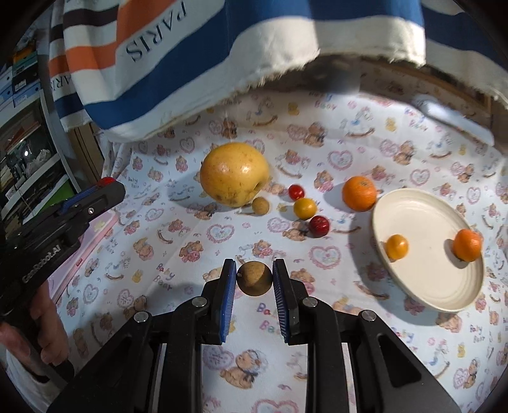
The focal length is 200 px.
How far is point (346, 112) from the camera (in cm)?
20.1
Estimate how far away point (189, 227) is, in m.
0.259
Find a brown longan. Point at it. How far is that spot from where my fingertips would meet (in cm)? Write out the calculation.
Where the fingertips would meet: at (255, 268), depth ≈ 12.9 cm
Brown longan: at (255, 279), depth ≈ 11.6 cm
Forward = object depth - fingertip depth = 11.6 - 12.9 = -1.3 cm
Right of the fingertips ≈ 0.0 cm
Down from the fingertips ≈ 0.3 cm
Total distance = √(forward² + right² + down²) = √((-1.3)² + 0.0² + 0.3²) = 1.3 cm
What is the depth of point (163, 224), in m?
0.270
